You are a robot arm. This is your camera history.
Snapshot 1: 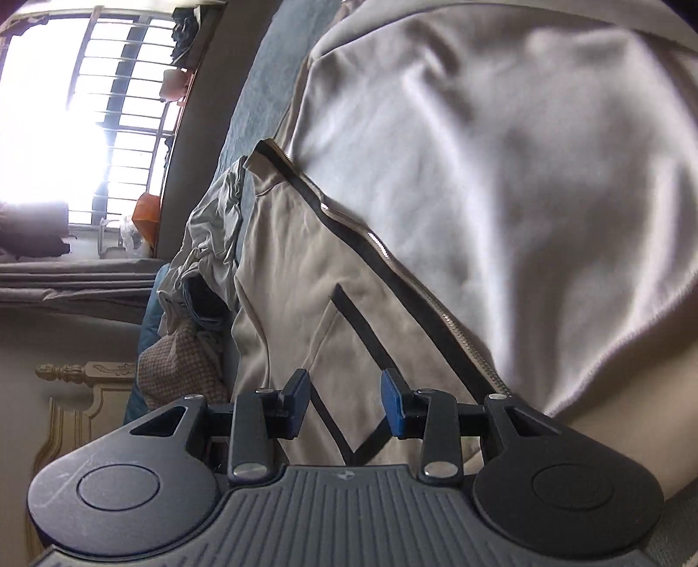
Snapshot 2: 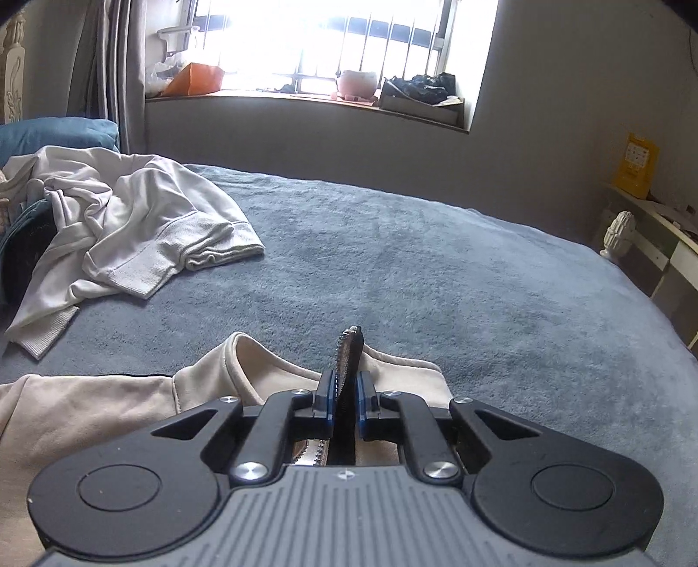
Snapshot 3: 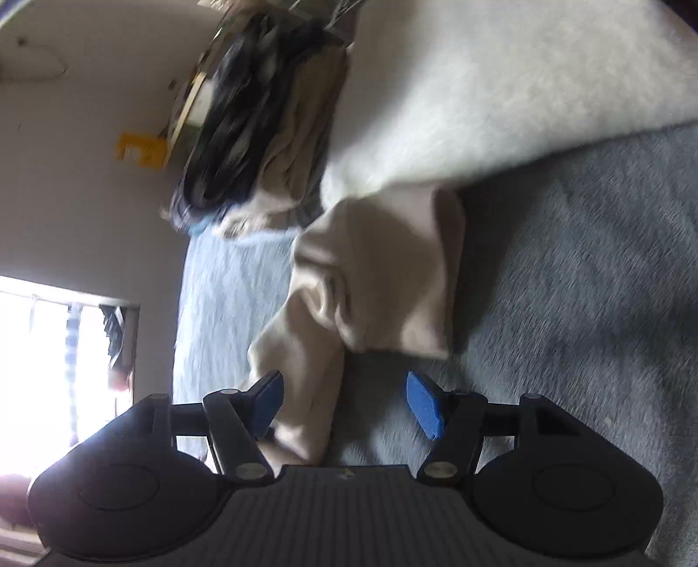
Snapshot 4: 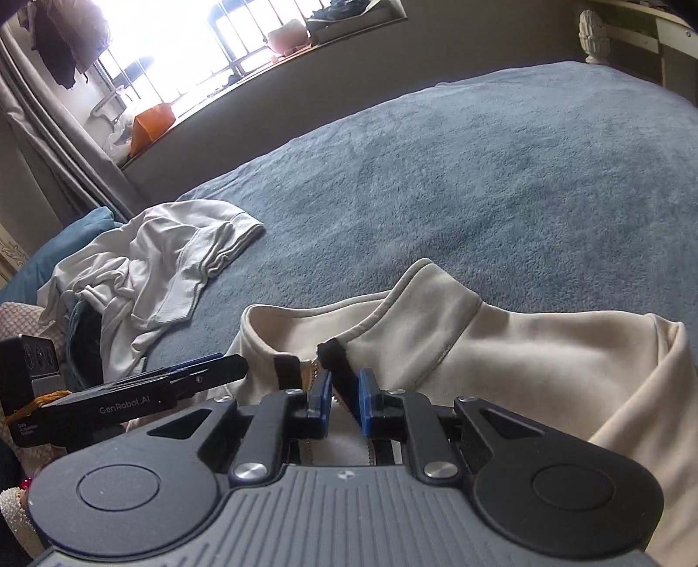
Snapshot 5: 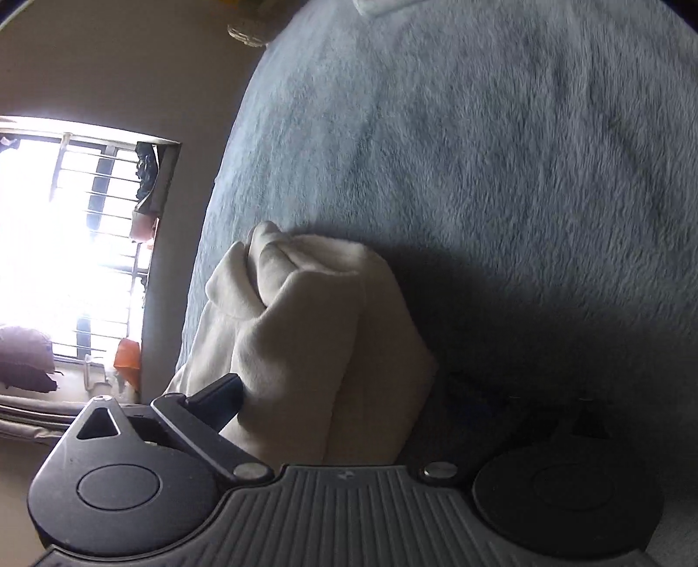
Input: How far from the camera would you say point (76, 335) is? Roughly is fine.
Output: ~1779 millimeters
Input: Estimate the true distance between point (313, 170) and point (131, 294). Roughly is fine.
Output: ~2202 millimeters
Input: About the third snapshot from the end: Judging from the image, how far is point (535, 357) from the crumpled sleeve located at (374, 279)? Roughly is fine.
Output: ~102 millimeters
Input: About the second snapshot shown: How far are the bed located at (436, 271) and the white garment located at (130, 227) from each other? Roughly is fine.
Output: ~382 millimeters
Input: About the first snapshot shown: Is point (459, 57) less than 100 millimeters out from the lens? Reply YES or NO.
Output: NO
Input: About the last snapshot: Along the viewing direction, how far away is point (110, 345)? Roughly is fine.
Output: ~1939 millimeters
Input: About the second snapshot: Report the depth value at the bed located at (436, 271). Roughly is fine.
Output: ~399 millimeters
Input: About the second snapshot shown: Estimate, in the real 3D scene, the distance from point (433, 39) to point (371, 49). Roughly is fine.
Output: ~382 millimeters
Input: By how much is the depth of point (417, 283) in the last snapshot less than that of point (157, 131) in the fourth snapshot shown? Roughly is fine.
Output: 985 millimeters
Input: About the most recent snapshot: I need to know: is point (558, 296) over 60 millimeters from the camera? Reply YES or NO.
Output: YES
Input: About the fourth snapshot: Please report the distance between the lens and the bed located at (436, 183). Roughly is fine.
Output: ~318 millimeters
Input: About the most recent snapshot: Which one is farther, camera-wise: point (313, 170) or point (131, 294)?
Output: point (131, 294)
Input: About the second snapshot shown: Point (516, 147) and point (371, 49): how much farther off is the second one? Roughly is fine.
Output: ~381 millimeters
